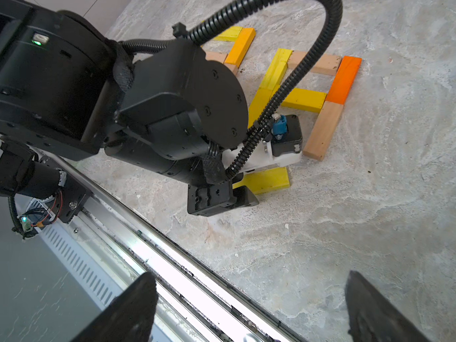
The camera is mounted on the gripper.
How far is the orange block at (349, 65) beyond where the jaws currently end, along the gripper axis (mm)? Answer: Roughly 335 millimeters ahead of the tips.
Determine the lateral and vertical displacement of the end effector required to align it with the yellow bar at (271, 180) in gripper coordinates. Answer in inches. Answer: The alignment correction needed for the yellow bar at (271, 180) in the gripper frame is 1.3 inches right and 3.9 inches down.
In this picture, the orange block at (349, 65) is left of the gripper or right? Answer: It's right for the orange block at (349, 65).
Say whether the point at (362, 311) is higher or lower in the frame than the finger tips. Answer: The point at (362, 311) is lower in the frame.
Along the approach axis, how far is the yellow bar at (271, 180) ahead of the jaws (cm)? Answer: Around 22.6 centimeters forward.
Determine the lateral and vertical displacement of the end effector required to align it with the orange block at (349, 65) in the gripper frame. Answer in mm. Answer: It's 168 millimeters right and 42 millimeters up in the gripper's frame.
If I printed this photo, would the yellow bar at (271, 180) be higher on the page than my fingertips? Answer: Yes.
